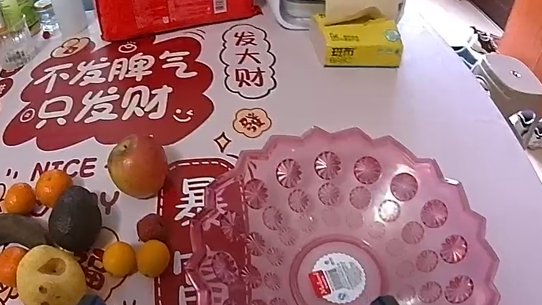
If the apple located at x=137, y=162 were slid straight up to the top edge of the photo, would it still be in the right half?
no
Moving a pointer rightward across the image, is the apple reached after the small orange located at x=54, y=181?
yes
